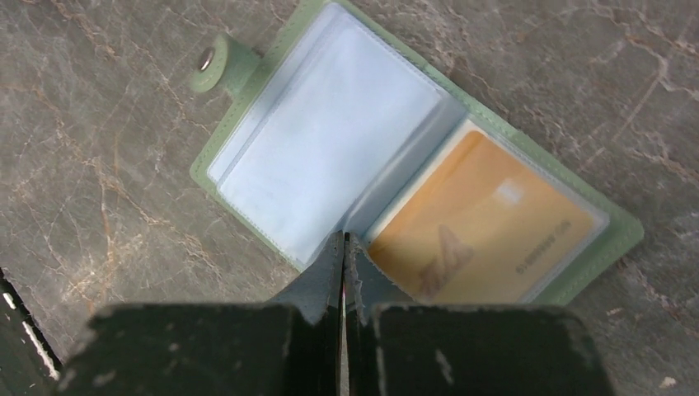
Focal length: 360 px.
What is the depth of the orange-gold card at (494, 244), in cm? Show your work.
Actual size: about 6.1 cm
Endpoints: (417, 177), (542, 286)
Size in the image = sqrt((542 - 417)^2 + (286 - 177)^2) = 166 px
Distance from the camera = focal length * actual size / size in the image = 360 * 6.1 / 166 = 13.2 cm
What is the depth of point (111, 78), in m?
0.178
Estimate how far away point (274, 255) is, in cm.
16.9
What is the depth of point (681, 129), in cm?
12.7
